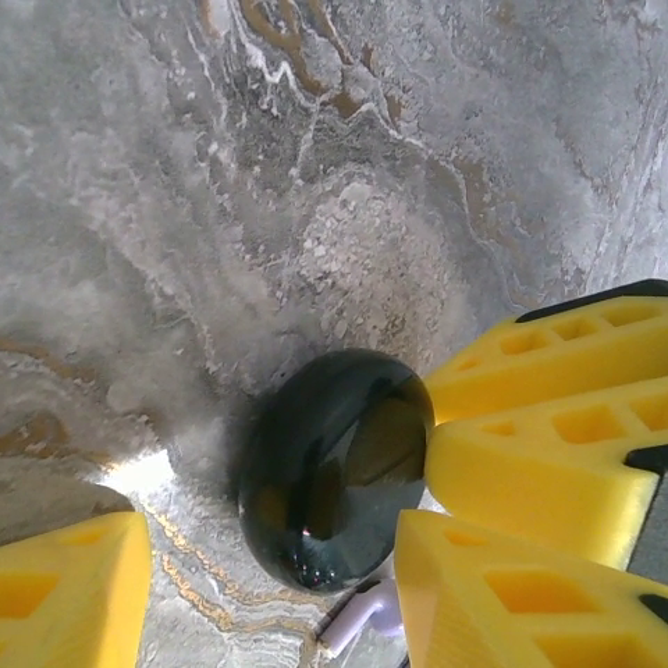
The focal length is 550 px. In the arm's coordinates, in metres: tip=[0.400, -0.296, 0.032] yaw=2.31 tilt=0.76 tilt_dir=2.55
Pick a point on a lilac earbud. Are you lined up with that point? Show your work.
Lilac earbud: at (366, 615)
Where the gripper would land if lowered straight down: (270, 540)
Gap right in the image ≈ 0.046 m
Gap up in the image ≈ -0.053 m
Image right, in the arm's axes = (cos(yaw), sin(yaw)) = (cos(2.31), sin(2.31)) = (-0.674, 0.739)
Image up, in the arm's axes = (-sin(yaw), cos(yaw)) = (-0.739, -0.674)
Move = gap right * image right + gap up * image up = 0.046 * (-0.674, 0.739) + (-0.053) * (-0.739, -0.674) = (0.008, 0.070) m
Target = tip + move = (0.400, -0.296) + (0.008, 0.070) = (0.408, -0.226) m
Distance to move = sqrt(0.008^2 + 0.070^2) = 0.070 m
Lined up (within 0.02 m)? 0.070 >= 0.02, so no
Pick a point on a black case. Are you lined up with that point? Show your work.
Black case: at (333, 466)
Where the gripper would land if lowered straight down: (270, 540)
Gap right in the image ≈ 0.010 m
Gap up in the image ≈ 0.012 m
Image right, in the arm's axes = (cos(yaw), sin(yaw)) = (cos(2.31), sin(2.31)) = (-0.674, 0.739)
Image up, in the arm's axes = (-sin(yaw), cos(yaw)) = (-0.739, -0.674)
Move = gap right * image right + gap up * image up = 0.010 * (-0.674, 0.739) + 0.012 * (-0.739, -0.674) = (-0.016, -0.001) m
Target = tip + move = (0.400, -0.296) + (-0.016, -0.001) = (0.384, -0.297) m
Distance to move = sqrt((-0.016)^2 + (-0.001)^2) = 0.016 m
Lined up (within 0.02 m)? 0.016 < 0.02, so yes
